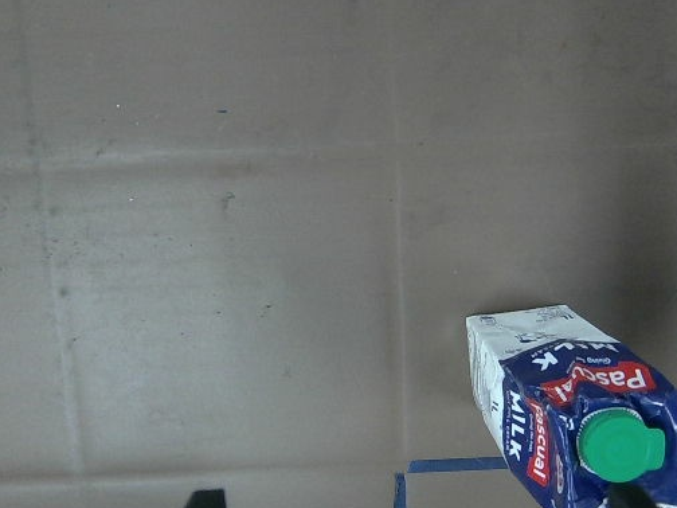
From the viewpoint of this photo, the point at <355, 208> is 17.6in away.
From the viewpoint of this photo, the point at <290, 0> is 17.0in away.
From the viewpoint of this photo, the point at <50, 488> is 18.9in away.
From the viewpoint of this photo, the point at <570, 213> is 17.4in away.
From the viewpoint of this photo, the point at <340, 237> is 17.7in away.
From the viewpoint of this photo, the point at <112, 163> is 17.7in away.
